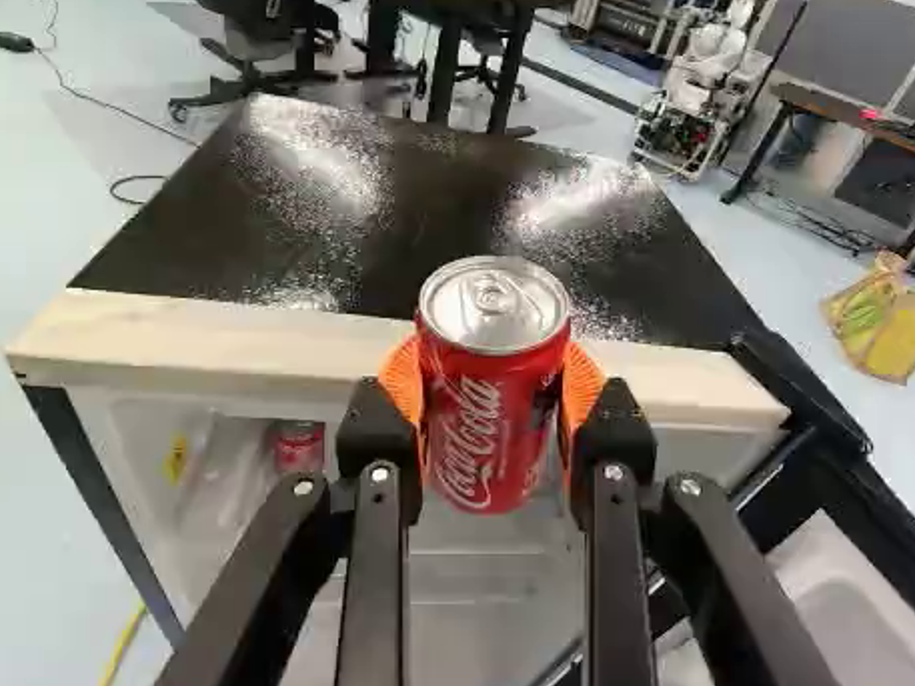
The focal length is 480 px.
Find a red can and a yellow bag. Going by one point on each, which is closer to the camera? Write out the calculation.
Red can: at (489, 311), depth ~ 13.2 cm
Yellow bag: at (885, 321), depth ~ 174.9 cm
Depths: 13.2 < 174.9
Closer to the camera: red can
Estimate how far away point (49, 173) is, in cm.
155.0
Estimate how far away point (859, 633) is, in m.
0.27
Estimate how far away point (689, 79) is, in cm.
263.5
